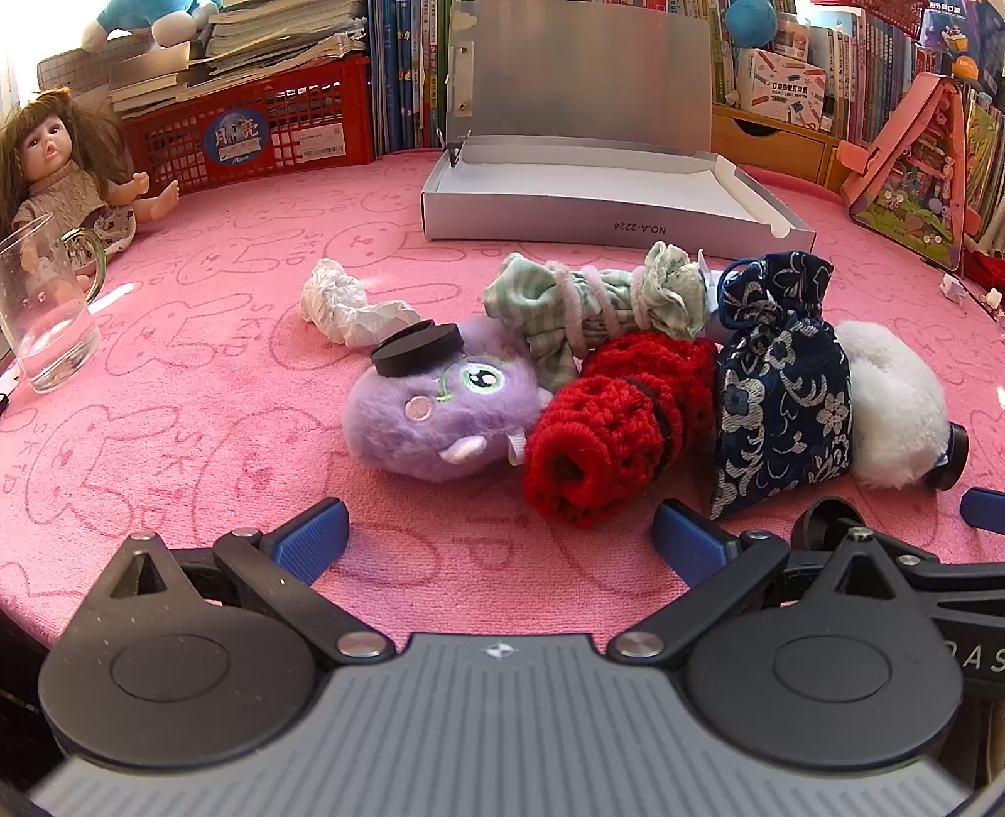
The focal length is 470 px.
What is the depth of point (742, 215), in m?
0.377
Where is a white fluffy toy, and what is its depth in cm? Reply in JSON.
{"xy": [886, 403], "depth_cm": 14.7}
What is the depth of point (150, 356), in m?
0.225
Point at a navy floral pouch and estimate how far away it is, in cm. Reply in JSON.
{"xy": [779, 390], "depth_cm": 14.2}
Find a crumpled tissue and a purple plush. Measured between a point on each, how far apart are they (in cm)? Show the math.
Crumpled tissue: pixel (346, 308), depth ≈ 21.8 cm
Purple plush: pixel (440, 409), depth ≈ 14.7 cm
Gap across the image ≈ 7.3 cm
Depth gap = 21.8 − 14.7 = 7.1 cm
Distance = √(gap across the image² + depth gap²) = √(7.3² + 7.1²) = 10.2 cm
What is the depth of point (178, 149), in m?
0.470
